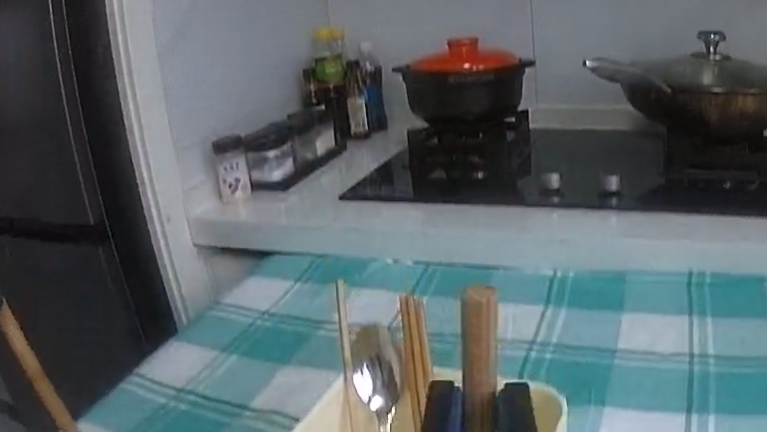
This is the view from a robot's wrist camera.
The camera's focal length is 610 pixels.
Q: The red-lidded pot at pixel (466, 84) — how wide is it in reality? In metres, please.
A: roughly 0.206 metres
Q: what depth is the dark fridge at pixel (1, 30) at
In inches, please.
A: The dark fridge at pixel (1, 30) sits about 34.0 inches away.
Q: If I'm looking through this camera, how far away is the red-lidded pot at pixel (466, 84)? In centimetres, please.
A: The depth is 98.0 centimetres.
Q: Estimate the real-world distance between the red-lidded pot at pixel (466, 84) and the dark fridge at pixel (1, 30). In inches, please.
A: Best guess: 35.9 inches.
